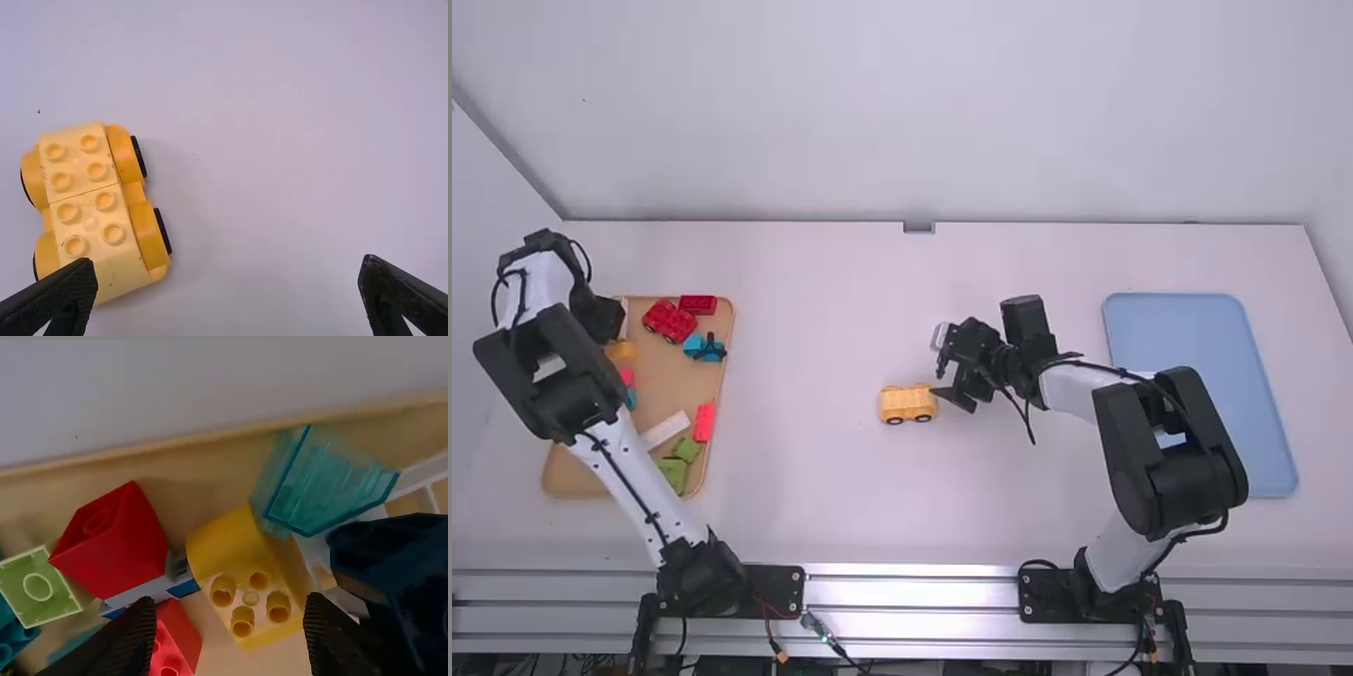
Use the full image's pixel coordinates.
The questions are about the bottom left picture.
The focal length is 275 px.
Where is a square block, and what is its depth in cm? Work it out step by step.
Position in the image: (38, 585)
Endpoints: (17, 556), (52, 620)
Apparent size = sqrt((52 - 17)^2 + (620 - 556)^2) = 73 px
Physical size: about 3.2 cm
Depth = focal length * physical size / apparent size = 275 * 3.2 / 73 = 12.1 cm
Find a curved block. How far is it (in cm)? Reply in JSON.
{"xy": [223, 543], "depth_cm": 10.9}
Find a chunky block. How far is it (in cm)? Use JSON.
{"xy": [115, 546], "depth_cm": 10.0}
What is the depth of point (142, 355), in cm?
11.0
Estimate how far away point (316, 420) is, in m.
0.107
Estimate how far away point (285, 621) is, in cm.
10.9
